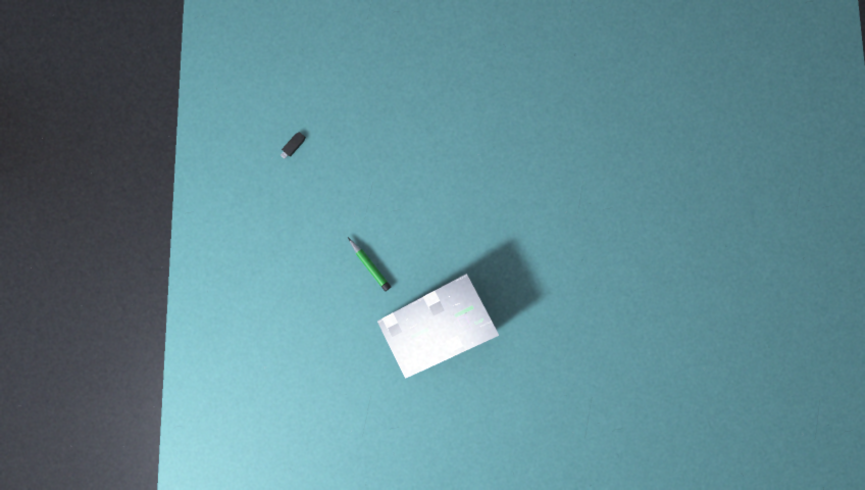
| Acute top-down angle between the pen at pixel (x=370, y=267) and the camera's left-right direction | 52° |
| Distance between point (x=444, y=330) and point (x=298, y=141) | 32.3 cm |
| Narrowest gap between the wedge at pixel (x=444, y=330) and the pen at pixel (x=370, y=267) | 2.9 cm |
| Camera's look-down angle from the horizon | 84° |
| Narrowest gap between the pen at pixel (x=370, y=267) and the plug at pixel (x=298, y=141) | 13.9 cm |
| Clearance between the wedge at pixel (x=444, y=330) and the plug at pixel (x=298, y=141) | 25.5 cm |
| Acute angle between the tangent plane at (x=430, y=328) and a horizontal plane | 23° |
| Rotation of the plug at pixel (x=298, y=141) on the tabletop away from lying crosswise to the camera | 50° |
